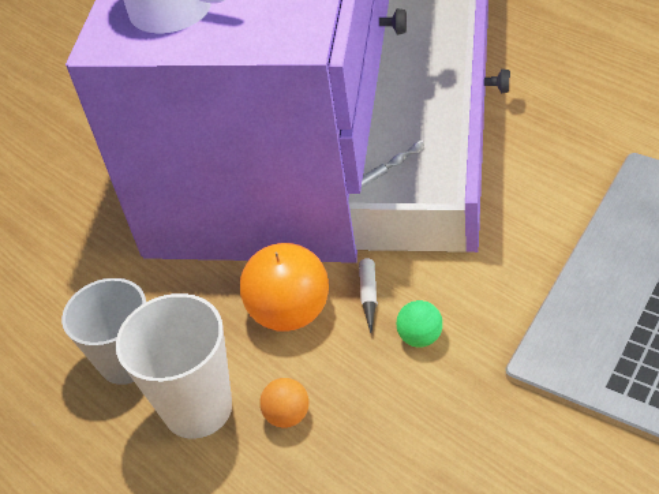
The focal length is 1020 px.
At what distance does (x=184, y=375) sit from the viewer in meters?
0.812

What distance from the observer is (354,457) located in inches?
34.20

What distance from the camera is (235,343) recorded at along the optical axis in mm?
965

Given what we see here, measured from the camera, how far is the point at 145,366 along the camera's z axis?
886 mm

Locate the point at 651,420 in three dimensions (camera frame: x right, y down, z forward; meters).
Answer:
(0.270, 0.146, 0.843)

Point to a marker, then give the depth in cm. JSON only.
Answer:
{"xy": [367, 289], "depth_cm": 96.9}

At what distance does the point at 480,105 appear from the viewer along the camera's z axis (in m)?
1.028

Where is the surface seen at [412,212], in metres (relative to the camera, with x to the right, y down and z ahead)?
(0.079, -0.033, 0.964)

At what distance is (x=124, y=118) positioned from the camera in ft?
2.964

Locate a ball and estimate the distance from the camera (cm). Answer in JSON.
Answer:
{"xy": [419, 324], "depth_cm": 90.6}

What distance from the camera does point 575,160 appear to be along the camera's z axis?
1071 mm

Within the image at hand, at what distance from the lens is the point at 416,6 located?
1.269m
